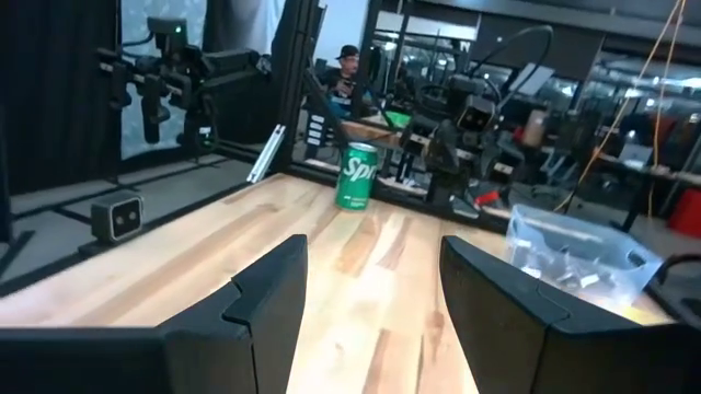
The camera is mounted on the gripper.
(1) depth from camera for the table at <274, 213>
Measure in inches. Reply in plain English.
Solution: Roughly 23.3 inches.
(2) depth from camera for the surface at <349, 146>
Measure in inches. Reply in plain English.
Solution: Roughly 25.4 inches.
(3) depth from camera for the surface at <627, 164>
Measure in inches. Reply in plain English.
Solution: Roughly 152.6 inches.
(4) depth from camera for the surface at <352, 261>
Measure in inches. Reply in plain English.
Solution: Roughly 19.6 inches.
(5) depth from camera for the surface at <111, 258>
Measure in inches. Reply in plain English.
Solution: Roughly 15.3 inches.
(6) depth from camera for the surface at <285, 218>
Measure in inches. Reply in plain English.
Solution: Roughly 23.1 inches.
(7) Depth of the surface at <502, 343> from the viewer, in inches? Reply in plain English.
Solution: The surface at <502, 343> sits about 2.9 inches away.
(8) Estimate the true distance between the surface at <352, 261> and the table at <274, 213>. Measure in inches. Reply in plain English.
Solution: roughly 6.7 inches
